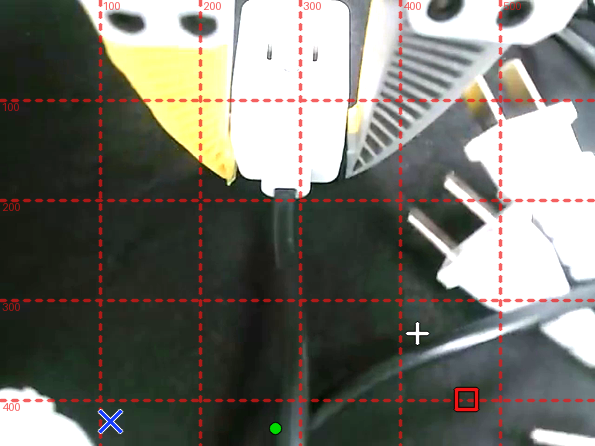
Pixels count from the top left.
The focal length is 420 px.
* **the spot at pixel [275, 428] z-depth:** 92 millimetres
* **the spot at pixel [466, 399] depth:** 95 millimetres
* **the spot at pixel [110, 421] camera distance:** 92 millimetres
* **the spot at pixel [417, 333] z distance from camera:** 101 millimetres
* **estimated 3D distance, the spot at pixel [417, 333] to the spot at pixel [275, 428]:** 39 millimetres
